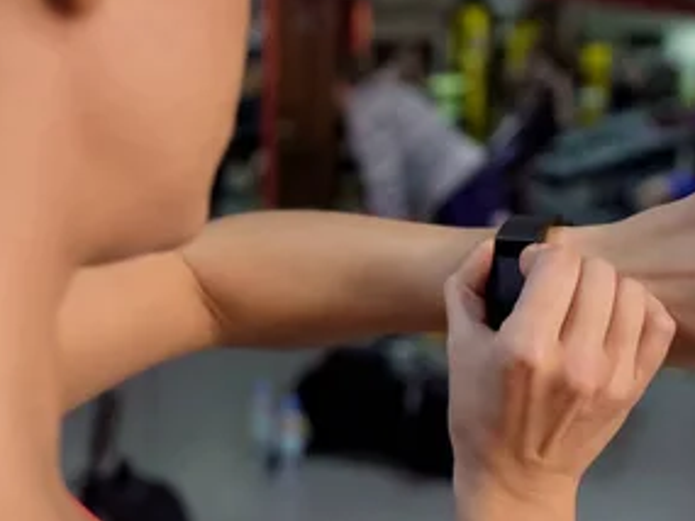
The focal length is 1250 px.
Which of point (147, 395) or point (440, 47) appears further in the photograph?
point (440, 47)

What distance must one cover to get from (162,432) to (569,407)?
10.4 ft

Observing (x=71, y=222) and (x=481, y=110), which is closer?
(x=71, y=222)

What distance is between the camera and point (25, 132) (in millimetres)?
492

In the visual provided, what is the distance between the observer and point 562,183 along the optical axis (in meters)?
7.91

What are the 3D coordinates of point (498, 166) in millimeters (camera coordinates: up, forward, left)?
(318, 4318, -510)

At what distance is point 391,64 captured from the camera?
467 centimetres

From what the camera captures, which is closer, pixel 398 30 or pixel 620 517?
pixel 620 517

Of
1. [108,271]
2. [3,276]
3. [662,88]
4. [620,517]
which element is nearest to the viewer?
[3,276]

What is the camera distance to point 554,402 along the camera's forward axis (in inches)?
22.1

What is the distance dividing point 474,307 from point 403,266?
0.15 meters

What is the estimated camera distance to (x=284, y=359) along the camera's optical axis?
4.56 meters

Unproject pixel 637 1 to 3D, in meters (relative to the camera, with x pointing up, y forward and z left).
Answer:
(3.36, 16.70, -3.74)

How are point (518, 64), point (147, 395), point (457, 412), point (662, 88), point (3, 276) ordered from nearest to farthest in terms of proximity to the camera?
point (3, 276), point (457, 412), point (147, 395), point (518, 64), point (662, 88)

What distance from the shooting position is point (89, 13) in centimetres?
50

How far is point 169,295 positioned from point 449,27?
37.4 ft

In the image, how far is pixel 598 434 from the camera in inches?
23.3

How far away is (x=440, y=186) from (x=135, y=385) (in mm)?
1187

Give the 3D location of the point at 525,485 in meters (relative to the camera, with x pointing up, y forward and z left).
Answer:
(-0.11, 0.59, -0.08)

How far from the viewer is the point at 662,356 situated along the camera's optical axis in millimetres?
596

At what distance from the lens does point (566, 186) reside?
8.00 meters

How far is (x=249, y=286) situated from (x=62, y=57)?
12.6 inches

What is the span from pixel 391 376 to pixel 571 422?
9.79 ft
